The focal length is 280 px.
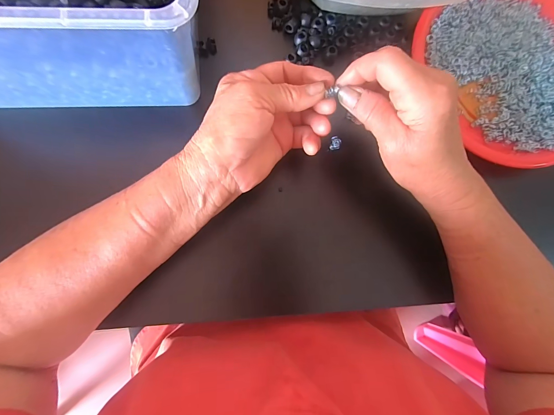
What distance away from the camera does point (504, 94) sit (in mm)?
318

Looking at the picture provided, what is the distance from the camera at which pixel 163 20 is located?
158mm

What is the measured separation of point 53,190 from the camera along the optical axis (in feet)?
1.19

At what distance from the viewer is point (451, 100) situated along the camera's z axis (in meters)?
0.18

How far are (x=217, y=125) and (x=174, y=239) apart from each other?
3.81 inches

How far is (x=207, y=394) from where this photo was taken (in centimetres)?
19.7

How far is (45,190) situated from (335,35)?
15.96 inches

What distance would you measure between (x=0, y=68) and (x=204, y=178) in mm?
178

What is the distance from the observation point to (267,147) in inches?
9.16

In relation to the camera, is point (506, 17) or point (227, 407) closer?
point (227, 407)

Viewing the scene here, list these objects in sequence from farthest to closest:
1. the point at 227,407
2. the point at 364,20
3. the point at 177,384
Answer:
the point at 364,20, the point at 177,384, the point at 227,407

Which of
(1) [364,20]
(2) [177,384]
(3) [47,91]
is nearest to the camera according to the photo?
(2) [177,384]

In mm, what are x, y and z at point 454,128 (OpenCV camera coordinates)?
(123, -55, 191)

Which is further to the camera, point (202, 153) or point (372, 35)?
point (372, 35)

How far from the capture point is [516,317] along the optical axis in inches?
9.23

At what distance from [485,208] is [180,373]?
10.84 inches

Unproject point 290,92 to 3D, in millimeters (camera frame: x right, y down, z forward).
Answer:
(10, -89, 215)

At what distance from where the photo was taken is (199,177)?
0.20 metres

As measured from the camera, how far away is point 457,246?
240 millimetres

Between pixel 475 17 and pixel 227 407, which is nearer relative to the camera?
pixel 227 407

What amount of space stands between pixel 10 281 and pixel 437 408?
1.028ft

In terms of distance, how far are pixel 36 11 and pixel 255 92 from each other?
5.07 inches

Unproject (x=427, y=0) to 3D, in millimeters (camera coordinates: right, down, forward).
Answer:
(139, -192, 256)
